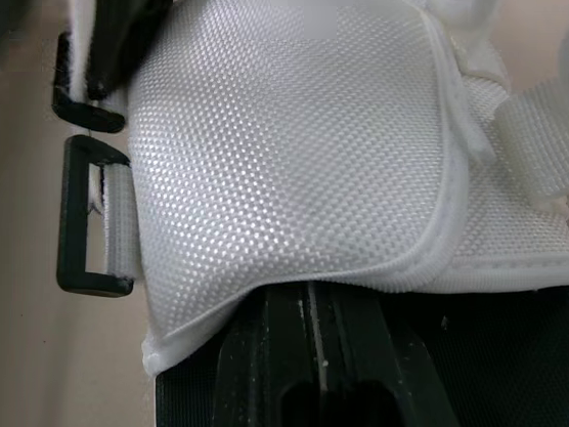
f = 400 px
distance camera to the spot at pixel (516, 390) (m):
0.082
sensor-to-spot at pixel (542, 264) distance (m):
0.076
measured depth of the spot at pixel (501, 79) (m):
0.093
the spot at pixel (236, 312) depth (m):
0.067
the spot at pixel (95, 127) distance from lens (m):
0.090
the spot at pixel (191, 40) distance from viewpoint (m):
0.083
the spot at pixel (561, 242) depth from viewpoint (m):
0.078
